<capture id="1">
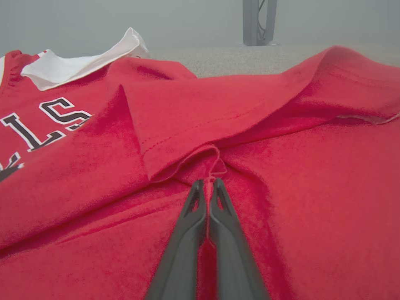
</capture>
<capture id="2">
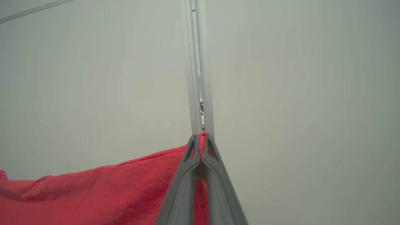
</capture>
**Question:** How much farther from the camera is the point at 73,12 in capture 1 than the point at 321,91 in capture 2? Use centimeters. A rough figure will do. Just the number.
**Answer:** 8

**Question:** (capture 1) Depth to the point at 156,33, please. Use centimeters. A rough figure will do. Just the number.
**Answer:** 52

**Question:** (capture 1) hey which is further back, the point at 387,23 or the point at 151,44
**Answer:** point at 151,44

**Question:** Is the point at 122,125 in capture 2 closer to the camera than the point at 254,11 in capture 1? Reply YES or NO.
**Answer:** NO

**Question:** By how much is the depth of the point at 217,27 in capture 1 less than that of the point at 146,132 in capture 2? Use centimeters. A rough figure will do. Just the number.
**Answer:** 8

